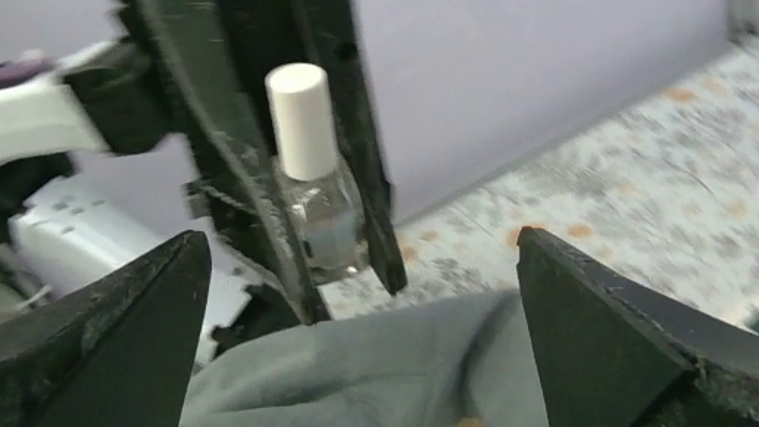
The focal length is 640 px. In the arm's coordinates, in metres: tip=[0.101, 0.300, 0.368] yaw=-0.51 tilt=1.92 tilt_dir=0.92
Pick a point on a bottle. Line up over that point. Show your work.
Bottle: at (318, 184)
Spot straight below the gripper: below the picture
Error right in the picture ≈ -0.013 m
Error up in the picture ≈ 0.036 m
Picture right, in the arm's axes = (cos(yaw), sin(yaw)) = (cos(-0.51), sin(-0.51)) = (0.873, -0.488)
Picture up, in the arm's axes = (-sin(yaw), cos(yaw)) = (0.488, 0.873)
Move = error right * picture right + error up * picture up = -0.013 * (0.873, -0.488) + 0.036 * (0.488, 0.873) = (0.006, 0.038) m
Goal = tip + move = (0.101, 0.300) + (0.006, 0.038) = (0.107, 0.338) m
Distance to move = sqrt(0.006^2 + 0.038^2) = 0.038 m
Lined up before moving (within 0.02 m)? 0.038 >= 0.02, so no
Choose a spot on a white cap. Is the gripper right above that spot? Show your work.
White cap: at (300, 103)
Spot straight below the gripper: below the picture
Error right in the picture ≈ -0.007 m
Error up in the picture ≈ 0.033 m
Picture right, in the arm's axes = (cos(yaw), sin(yaw)) = (cos(-0.51), sin(-0.51)) = (0.873, -0.488)
Picture up, in the arm's axes = (-sin(yaw), cos(yaw)) = (0.488, 0.873)
Move = error right * picture right + error up * picture up = -0.007 * (0.873, -0.488) + 0.033 * (0.488, 0.873) = (0.010, 0.032) m
Goal = tip + move = (0.101, 0.300) + (0.010, 0.032) = (0.111, 0.332) m
Distance to move = sqrt(0.010^2 + 0.032^2) = 0.034 m
Lined up (within 0.02 m)? 0.034 >= 0.02, so no
